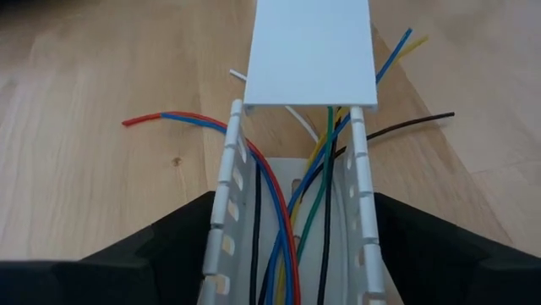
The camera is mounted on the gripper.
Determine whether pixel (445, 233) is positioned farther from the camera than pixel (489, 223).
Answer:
no
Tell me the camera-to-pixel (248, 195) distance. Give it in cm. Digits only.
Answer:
13.0
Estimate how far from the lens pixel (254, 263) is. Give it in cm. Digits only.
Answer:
11.6
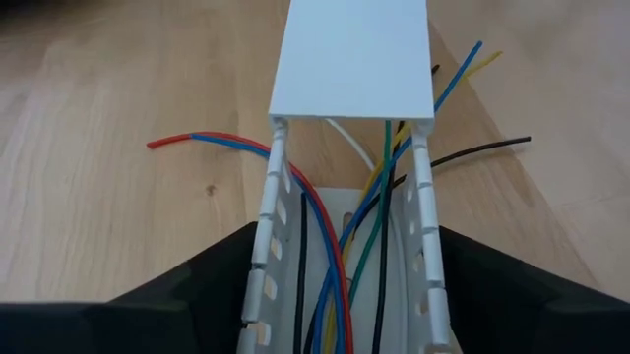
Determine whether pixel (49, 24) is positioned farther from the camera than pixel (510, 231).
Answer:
yes
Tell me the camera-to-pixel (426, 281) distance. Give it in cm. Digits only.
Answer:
8.0
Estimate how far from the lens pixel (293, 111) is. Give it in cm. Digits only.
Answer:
9.4
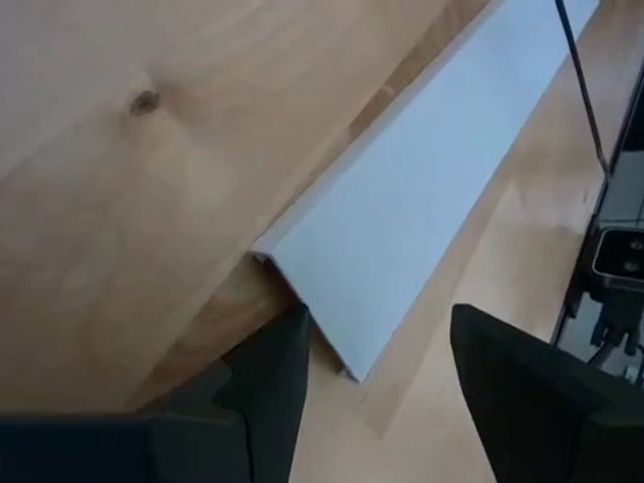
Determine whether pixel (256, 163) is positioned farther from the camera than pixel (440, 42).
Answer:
no
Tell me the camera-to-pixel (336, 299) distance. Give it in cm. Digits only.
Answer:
11.5
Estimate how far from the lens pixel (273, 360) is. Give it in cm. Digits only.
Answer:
7.4
